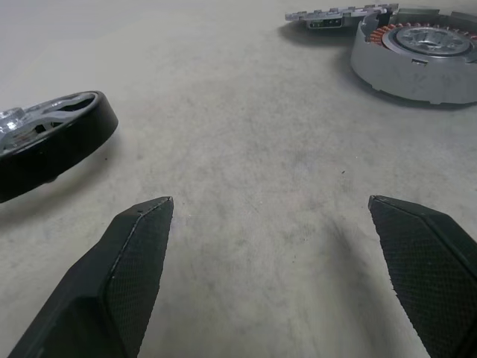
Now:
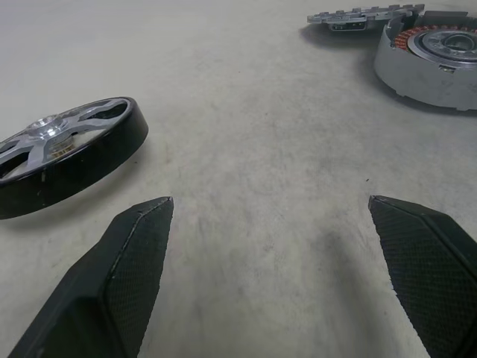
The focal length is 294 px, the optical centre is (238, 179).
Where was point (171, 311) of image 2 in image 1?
hidden
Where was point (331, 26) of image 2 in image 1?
[308, 23]
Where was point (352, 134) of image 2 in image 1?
[329, 128]
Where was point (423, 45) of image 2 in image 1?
[397, 40]
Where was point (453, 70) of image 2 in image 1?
[425, 64]
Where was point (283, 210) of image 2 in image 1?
[257, 204]
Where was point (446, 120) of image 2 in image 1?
[420, 113]
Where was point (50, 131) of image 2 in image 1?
[10, 124]
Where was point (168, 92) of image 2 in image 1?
[142, 88]
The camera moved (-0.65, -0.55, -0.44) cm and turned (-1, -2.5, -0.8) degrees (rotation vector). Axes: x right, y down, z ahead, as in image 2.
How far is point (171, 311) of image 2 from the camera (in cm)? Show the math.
Same point in image 1: hidden, so can't triangulate
Estimated depth ~ 10.8 cm
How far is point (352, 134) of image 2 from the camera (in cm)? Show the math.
Same point in image 1: (329, 128)
Lens distortion: small
With the camera's turn undone = (329, 128) rotated by (1, 2.5, 0.8) degrees = (344, 123)
Parallax in y = 123 - 134 = -11 px
Pixels from centre = 123 - 179 = -56 px
Depth = (focal length * move down - pixels from centre * move ahead) / parallax = (294 * (-0.55) - (-56) * (-0.44)) / (-11) = (-161.7 - 24.64) / (-11) = -186.34 / (-11) = 16.9 cm
